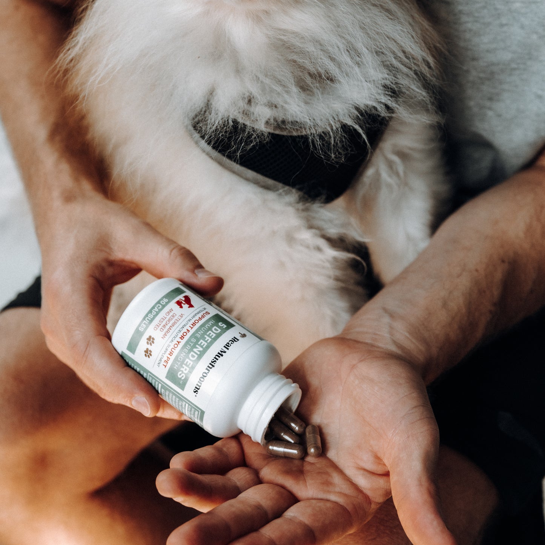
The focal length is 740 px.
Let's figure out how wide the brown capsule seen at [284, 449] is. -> 0.008 m
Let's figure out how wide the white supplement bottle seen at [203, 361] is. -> 0.059 m
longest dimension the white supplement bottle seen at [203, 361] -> 0.109 m
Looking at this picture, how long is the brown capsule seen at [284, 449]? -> 0.022 m
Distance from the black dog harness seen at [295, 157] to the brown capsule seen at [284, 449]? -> 0.203 m
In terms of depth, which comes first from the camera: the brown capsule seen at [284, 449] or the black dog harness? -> the brown capsule
